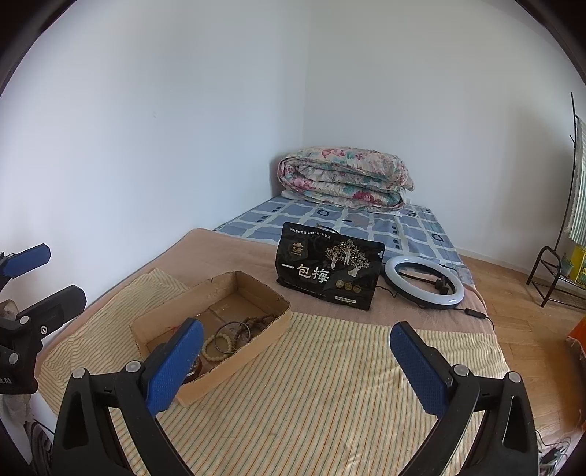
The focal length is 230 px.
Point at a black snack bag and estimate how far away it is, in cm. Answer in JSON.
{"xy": [326, 265], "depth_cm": 49.1}
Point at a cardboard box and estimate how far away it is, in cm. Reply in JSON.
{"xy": [230, 296], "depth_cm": 47.9}
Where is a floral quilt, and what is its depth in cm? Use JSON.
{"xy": [359, 179], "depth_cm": 111.1}
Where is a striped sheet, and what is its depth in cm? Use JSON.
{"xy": [326, 400], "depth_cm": 28.6}
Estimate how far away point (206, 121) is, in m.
0.660
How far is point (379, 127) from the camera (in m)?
1.321
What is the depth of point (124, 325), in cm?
36.2
